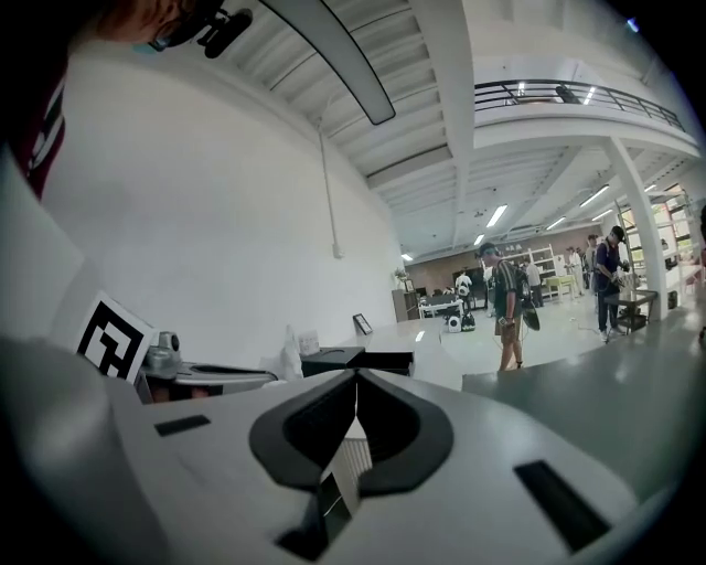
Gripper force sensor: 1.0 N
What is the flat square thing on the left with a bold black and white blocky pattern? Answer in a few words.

A printed fiducial marker

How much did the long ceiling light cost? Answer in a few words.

Can't tell from the photo

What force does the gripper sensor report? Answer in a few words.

1.0 N

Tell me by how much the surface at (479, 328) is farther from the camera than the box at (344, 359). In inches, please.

The surface at (479, 328) is 113.1 inches farther back.

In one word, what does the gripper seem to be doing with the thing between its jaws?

Grasping

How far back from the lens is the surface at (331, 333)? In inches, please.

Roughly 35.2 inches.

